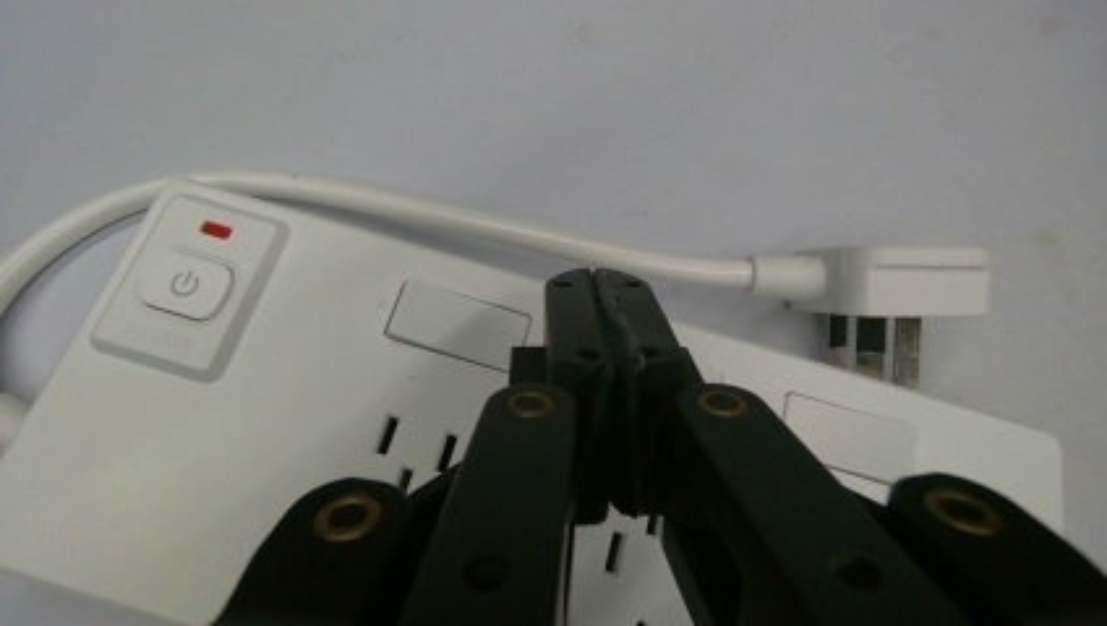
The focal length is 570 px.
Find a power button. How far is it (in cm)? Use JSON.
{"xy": [186, 283], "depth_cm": 12.1}
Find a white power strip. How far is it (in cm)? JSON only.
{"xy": [283, 363], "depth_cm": 12.0}
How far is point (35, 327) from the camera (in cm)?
14.2
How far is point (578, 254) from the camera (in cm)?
14.1
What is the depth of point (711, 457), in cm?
6.4
